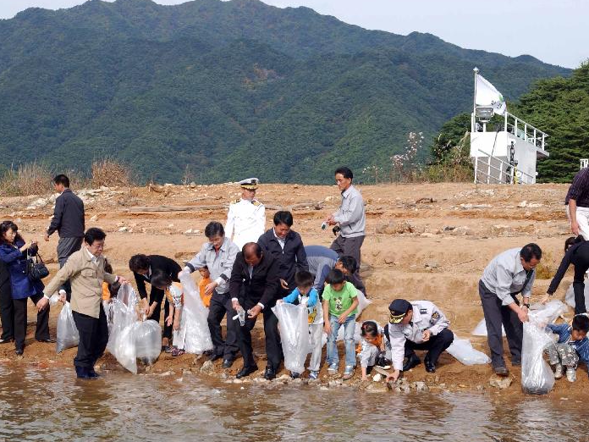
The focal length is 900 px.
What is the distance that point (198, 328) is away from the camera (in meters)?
9.61

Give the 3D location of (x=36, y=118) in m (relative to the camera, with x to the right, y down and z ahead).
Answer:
(-20.60, -8.22, 71.57)

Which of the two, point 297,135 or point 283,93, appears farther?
point 283,93

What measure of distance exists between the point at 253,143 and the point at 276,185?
1362 inches

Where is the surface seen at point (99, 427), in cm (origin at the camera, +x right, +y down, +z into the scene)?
(-171, 180, 782)

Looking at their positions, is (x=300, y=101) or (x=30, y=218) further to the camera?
(x=300, y=101)

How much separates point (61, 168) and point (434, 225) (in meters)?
41.2

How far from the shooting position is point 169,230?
645 inches

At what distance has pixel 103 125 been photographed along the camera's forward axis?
6695 cm

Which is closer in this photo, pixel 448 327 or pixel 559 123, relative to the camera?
pixel 448 327

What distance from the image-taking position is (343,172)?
33.3 feet

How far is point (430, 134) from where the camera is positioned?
55057 mm

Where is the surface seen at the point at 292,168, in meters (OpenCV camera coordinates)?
(-0.12, -2.96, 51.06)

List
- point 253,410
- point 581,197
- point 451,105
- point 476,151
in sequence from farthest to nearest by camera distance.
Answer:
1. point 451,105
2. point 476,151
3. point 581,197
4. point 253,410

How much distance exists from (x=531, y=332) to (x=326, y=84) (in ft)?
209

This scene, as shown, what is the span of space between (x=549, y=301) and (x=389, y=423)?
270 cm

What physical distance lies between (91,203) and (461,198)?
8.47 meters

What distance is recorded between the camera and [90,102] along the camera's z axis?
78.2 meters

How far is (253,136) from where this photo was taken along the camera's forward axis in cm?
5952

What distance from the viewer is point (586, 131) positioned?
34.1 meters

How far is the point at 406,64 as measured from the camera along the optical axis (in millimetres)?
78049

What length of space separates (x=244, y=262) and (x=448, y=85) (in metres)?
70.4

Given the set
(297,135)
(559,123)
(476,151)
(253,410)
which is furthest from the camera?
(297,135)
